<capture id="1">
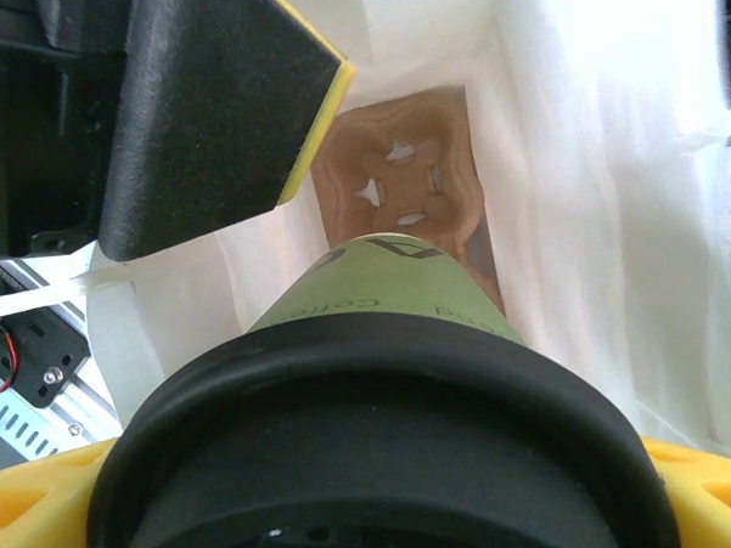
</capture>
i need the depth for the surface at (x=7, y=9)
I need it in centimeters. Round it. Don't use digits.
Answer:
seven centimetres
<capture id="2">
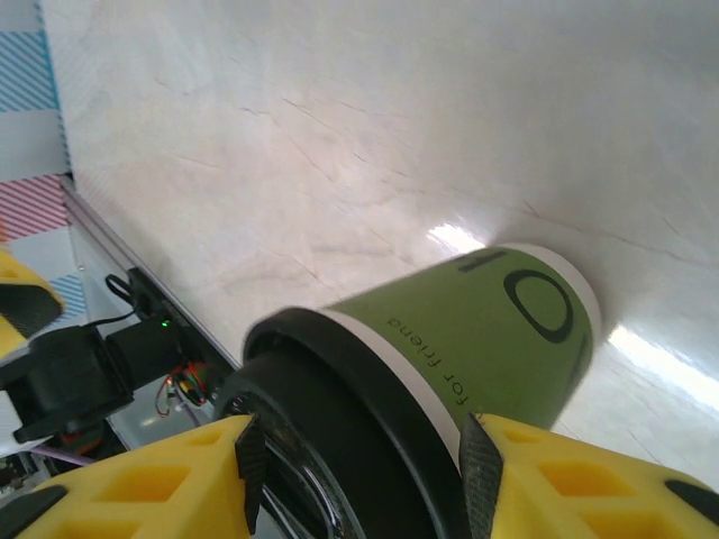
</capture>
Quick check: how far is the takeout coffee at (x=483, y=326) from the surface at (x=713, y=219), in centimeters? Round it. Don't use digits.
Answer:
eight centimetres
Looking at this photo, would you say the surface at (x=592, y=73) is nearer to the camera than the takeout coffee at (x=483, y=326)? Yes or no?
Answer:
no
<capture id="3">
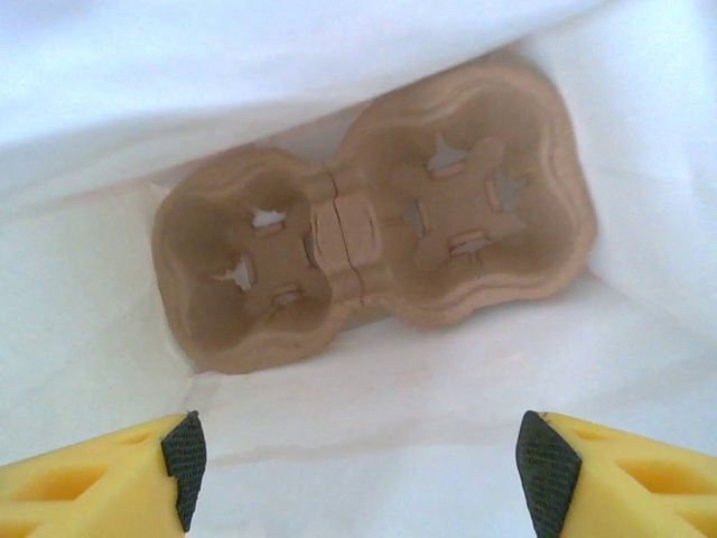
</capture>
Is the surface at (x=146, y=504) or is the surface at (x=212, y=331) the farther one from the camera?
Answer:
the surface at (x=212, y=331)
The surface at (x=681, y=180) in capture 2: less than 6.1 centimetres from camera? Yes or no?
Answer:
no
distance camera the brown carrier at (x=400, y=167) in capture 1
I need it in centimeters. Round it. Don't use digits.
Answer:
thirty-two centimetres
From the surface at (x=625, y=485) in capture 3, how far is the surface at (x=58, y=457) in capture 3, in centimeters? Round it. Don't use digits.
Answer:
nine centimetres
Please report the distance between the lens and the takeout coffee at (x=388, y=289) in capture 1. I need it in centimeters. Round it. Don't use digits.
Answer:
nine centimetres
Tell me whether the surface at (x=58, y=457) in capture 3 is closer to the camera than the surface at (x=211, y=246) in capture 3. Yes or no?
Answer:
yes
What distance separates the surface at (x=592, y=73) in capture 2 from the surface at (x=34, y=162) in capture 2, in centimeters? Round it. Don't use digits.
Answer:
sixty-six centimetres
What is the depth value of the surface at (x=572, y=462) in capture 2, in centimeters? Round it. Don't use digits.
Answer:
seven centimetres
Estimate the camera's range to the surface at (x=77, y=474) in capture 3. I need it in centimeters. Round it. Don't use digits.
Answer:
seven centimetres
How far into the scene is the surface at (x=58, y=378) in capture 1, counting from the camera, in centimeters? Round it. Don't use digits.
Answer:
thirty-eight centimetres
